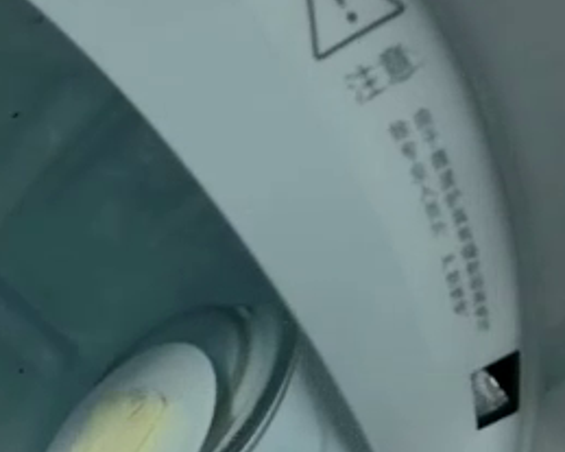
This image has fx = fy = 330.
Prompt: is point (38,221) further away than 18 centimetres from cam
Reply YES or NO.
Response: YES

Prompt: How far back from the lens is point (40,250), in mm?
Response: 293 millimetres

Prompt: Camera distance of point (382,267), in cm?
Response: 5.6 centimetres

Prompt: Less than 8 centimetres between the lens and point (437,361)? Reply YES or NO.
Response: YES

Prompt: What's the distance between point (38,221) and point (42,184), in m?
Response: 0.042 metres

